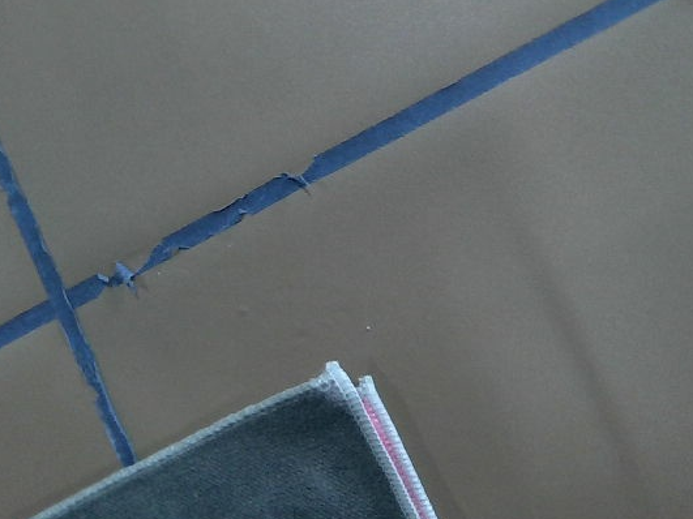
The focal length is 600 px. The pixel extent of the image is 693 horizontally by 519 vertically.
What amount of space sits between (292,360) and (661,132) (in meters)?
0.18

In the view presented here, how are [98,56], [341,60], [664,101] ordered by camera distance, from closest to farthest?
1. [664,101]
2. [341,60]
3. [98,56]

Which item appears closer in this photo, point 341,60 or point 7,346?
point 341,60

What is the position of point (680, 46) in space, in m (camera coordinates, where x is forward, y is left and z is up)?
(0.237, -0.133, 0.085)

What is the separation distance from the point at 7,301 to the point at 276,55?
0.18 meters

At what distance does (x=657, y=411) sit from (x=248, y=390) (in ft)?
0.56

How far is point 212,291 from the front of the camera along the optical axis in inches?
10.91

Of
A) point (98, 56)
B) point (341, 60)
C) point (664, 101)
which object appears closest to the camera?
point (664, 101)

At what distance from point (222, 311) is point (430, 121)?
0.12m

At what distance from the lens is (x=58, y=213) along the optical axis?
292 millimetres

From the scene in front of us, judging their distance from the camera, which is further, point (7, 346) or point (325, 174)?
point (7, 346)

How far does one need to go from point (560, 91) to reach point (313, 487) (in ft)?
0.65

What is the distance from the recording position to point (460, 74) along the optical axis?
25.4 cm

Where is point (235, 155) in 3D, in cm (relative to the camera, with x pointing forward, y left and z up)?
(27.4, 5.1, 4.7)

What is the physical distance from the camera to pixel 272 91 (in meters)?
0.27

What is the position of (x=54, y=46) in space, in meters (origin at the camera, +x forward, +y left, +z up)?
(0.292, 0.143, 0.104)

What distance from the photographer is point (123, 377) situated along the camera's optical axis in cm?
28.6

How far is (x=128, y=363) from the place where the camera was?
0.937 ft

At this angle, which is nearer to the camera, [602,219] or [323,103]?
[602,219]

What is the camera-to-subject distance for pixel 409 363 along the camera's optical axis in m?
0.26

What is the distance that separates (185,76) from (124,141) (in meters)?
0.04

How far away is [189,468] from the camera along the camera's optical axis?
0.28 meters

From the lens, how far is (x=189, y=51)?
27.8 cm
